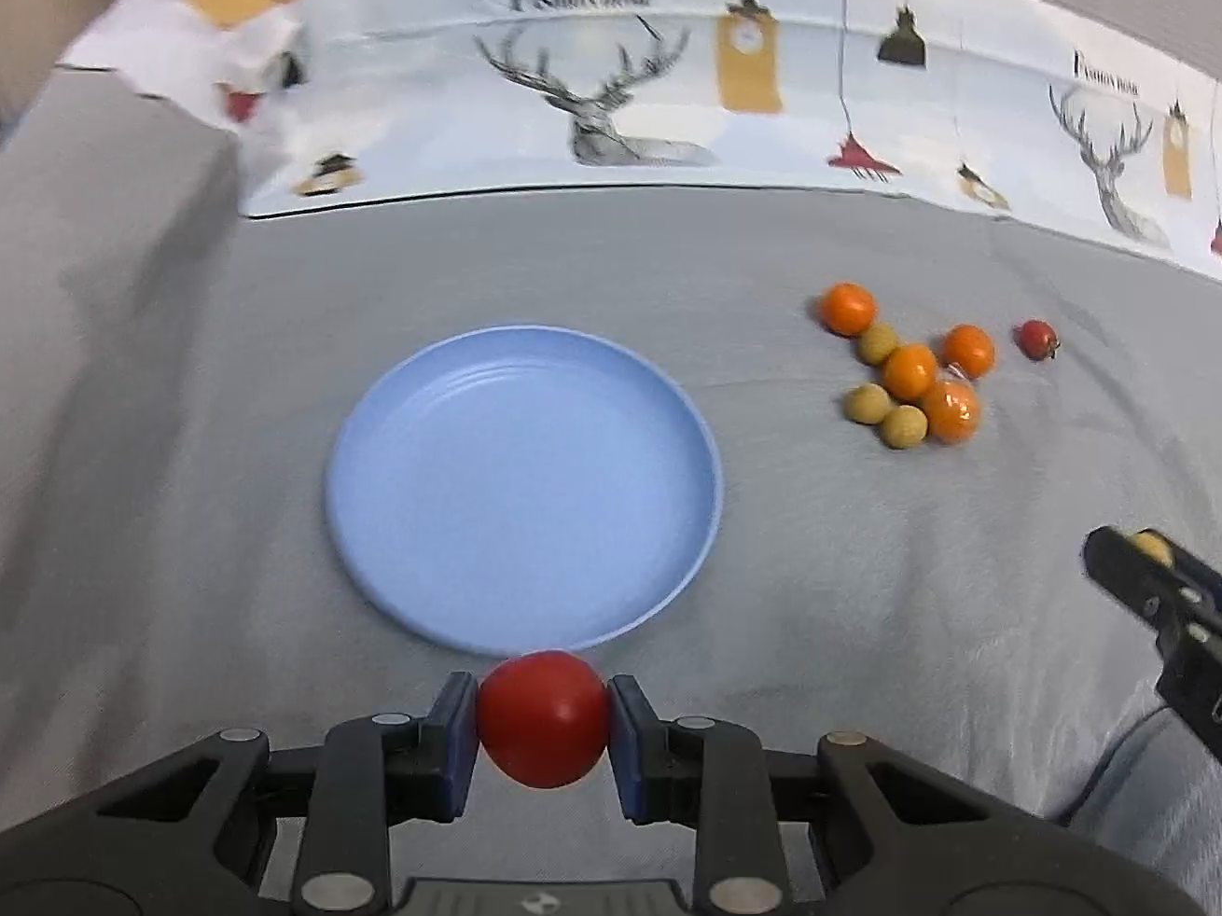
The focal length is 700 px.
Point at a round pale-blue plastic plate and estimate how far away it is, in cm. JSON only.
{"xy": [524, 487], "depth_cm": 36.4}
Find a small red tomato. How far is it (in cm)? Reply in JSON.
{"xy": [1037, 338], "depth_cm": 42.1}
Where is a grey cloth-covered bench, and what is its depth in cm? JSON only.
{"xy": [146, 422], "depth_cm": 34.2}
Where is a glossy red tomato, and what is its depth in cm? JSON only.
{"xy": [543, 720], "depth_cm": 12.9}
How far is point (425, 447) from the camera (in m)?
0.372
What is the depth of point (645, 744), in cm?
10.6
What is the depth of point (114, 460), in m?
0.312
